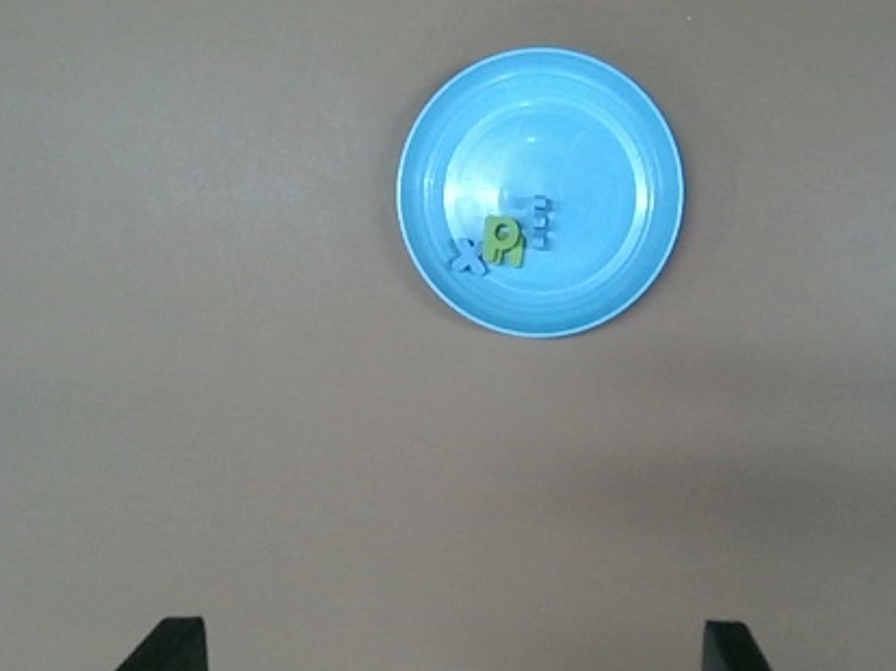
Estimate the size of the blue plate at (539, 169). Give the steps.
Real span ≈ 19.9 cm
Edge pixels: (541, 48), (541, 336)
Span in the image = 336 − 48 = 288 px
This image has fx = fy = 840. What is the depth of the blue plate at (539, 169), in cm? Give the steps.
Depth = focal length × real span / span in the image = 840 × 19.9 / 288 = 58.0 cm
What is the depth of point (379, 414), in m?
0.628
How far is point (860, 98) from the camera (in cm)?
59.4
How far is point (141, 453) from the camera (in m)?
0.635
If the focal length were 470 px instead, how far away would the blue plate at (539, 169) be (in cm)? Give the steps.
Depth = focal length × real span / span in the image = 470 × 19.9 / 288 = 32.5 cm
